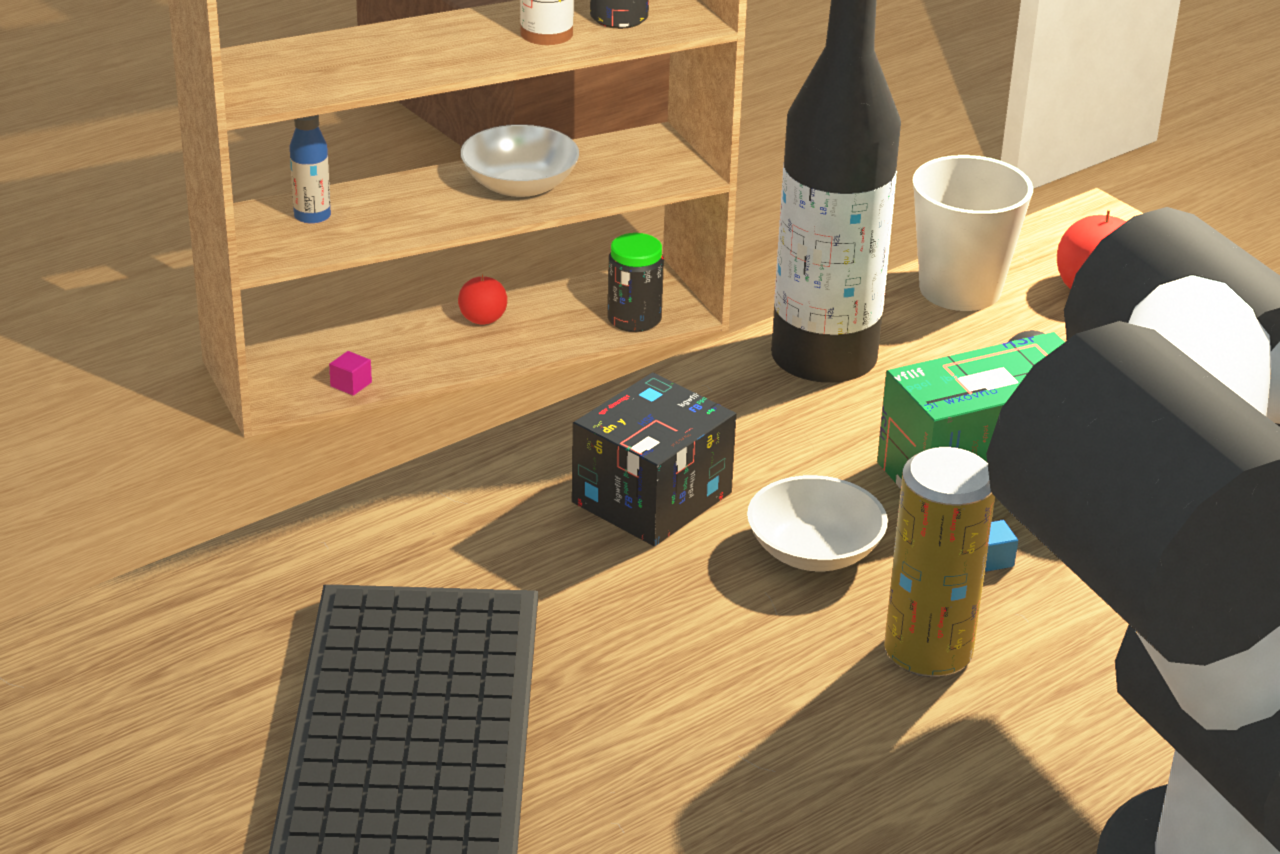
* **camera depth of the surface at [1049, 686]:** 1.39 m.
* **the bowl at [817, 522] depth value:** 1.50 m.
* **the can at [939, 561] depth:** 1.34 m.
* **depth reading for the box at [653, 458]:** 1.45 m.
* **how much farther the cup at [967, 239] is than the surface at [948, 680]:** 0.30 m.
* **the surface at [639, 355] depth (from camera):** 3.10 m.
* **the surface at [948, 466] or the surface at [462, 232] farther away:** The surface at [462, 232].
